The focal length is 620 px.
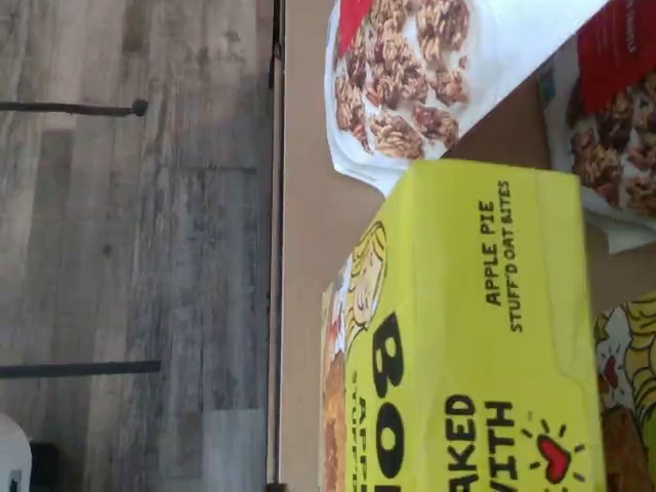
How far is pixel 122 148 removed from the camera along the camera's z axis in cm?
109.2

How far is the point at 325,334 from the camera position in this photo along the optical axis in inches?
10.77

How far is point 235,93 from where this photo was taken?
3.777 feet

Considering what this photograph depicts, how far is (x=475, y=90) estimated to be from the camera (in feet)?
0.730

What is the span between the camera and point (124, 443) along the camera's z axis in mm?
940

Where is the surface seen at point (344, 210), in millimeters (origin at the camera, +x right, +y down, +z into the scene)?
(4, -24, 323)

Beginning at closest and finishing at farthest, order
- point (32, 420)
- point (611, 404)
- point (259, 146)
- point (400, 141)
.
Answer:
point (611, 404) → point (400, 141) → point (32, 420) → point (259, 146)

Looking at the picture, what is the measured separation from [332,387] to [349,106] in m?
0.133

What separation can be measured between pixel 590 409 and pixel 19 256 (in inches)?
40.94

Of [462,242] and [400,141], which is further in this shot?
[400,141]

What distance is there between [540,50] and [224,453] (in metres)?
0.876

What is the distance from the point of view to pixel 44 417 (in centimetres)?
93.9

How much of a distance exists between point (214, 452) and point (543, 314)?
2.884 feet

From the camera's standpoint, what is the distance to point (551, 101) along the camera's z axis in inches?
13.39

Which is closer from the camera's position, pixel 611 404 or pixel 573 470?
pixel 573 470

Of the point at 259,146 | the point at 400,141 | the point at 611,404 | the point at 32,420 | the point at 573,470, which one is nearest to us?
the point at 573,470

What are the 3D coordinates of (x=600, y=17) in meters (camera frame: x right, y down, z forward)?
(0.129, -0.117, 0.304)

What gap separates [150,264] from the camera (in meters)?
1.030

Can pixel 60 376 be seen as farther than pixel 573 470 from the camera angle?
Yes

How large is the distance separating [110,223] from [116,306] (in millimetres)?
145

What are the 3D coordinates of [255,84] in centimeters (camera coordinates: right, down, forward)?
(-15.2, -32.4, 116.3)

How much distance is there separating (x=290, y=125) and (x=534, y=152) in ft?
0.459

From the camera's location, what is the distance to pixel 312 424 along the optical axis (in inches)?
11.33
